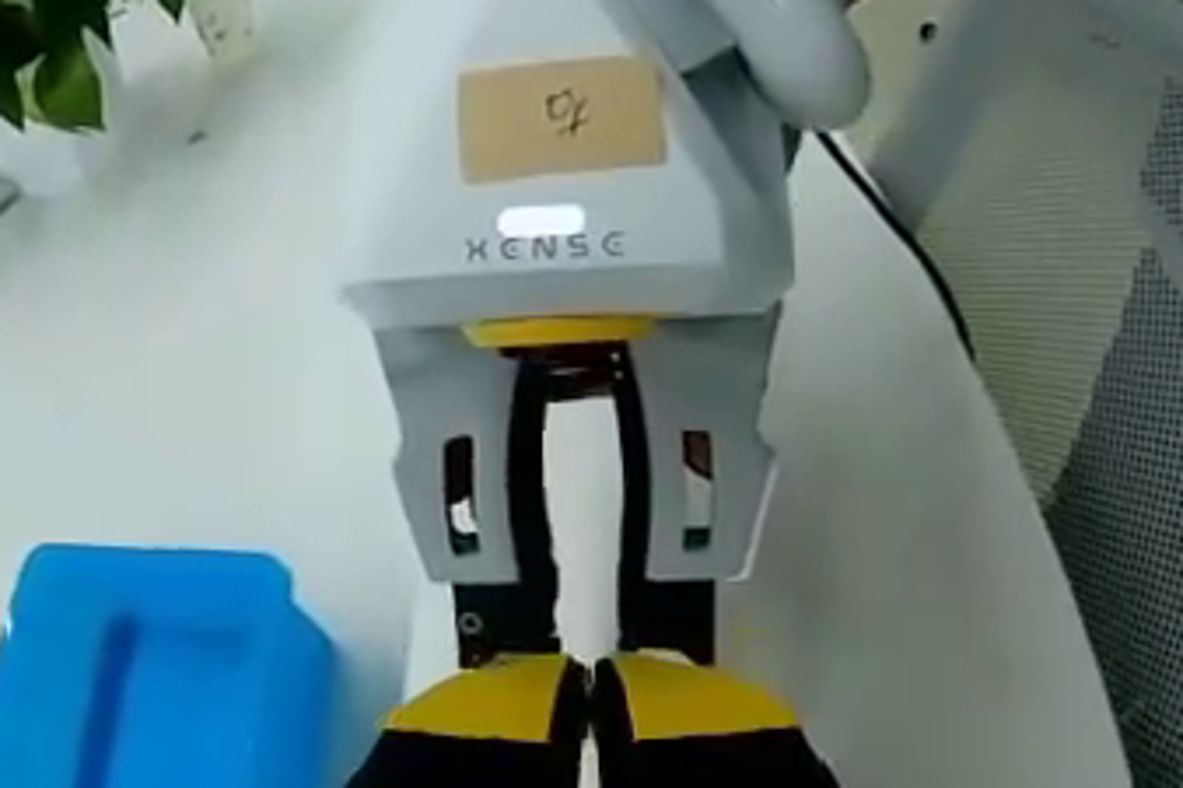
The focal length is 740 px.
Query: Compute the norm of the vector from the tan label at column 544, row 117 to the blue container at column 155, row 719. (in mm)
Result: Roughly 264 millimeters.
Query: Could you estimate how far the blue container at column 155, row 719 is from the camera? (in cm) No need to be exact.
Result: Looks like 21 centimeters.
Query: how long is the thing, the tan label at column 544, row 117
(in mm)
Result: 25 millimeters, roughly.
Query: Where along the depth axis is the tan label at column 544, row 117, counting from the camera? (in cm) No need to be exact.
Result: Approximately 9 centimeters.
